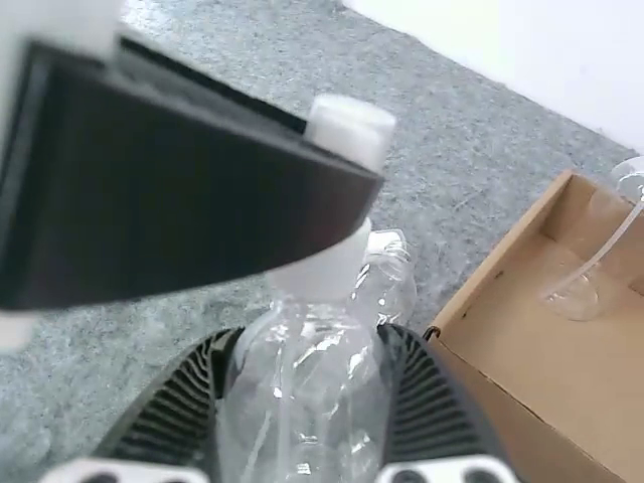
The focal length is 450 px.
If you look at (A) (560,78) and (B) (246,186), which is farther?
(A) (560,78)

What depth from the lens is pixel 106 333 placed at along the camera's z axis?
23.0 centimetres

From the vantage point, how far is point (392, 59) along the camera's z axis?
0.452 m

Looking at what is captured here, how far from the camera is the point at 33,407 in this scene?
20.3cm

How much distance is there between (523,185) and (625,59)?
0.140m

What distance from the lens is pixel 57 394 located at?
20.7 centimetres

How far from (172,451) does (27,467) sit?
156 mm

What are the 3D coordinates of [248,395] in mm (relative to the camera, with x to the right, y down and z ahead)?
(-21, 38, 112)

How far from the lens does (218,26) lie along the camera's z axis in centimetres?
45.0

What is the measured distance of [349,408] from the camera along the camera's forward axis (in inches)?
4.55

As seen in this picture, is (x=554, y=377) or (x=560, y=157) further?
(x=560, y=157)

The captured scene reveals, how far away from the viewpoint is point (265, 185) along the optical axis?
61mm

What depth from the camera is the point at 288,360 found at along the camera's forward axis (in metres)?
0.114

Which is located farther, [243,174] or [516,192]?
[516,192]

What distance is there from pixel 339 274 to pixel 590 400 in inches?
8.48

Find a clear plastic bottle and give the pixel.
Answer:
(303, 403)

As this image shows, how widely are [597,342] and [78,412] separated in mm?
283

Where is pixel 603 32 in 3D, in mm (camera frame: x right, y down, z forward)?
(224, -173, 374)
